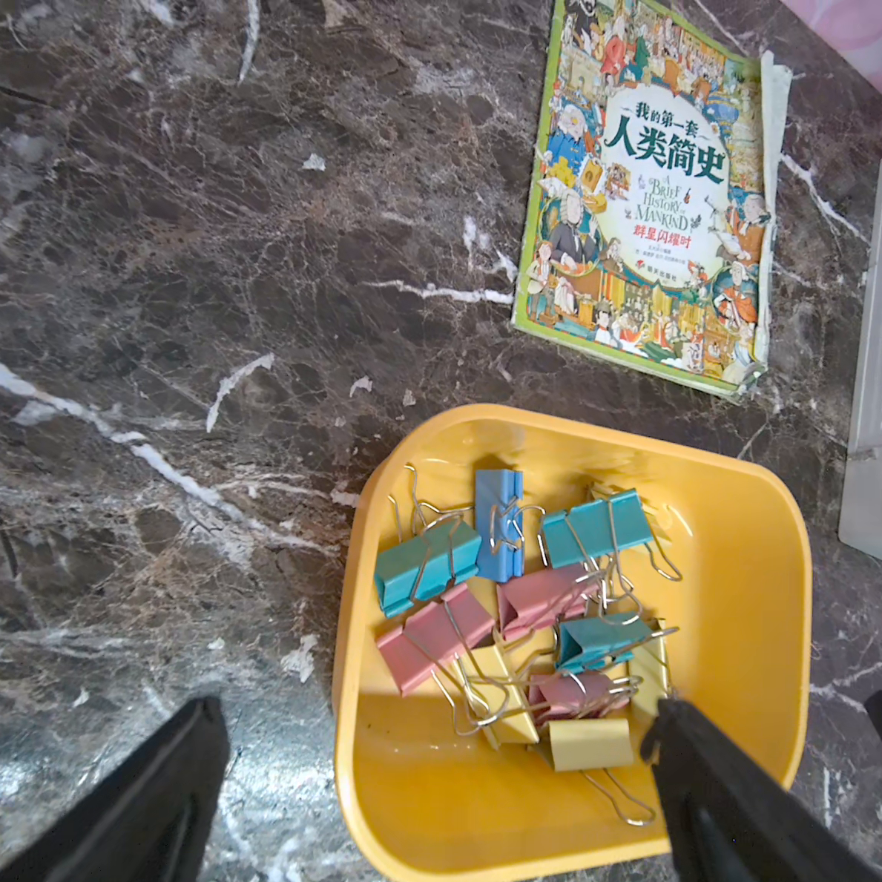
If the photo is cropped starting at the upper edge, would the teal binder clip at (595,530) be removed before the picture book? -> no
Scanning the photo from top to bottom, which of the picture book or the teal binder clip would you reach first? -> the picture book
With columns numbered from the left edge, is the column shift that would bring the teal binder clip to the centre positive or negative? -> negative
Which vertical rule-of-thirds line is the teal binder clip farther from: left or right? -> left
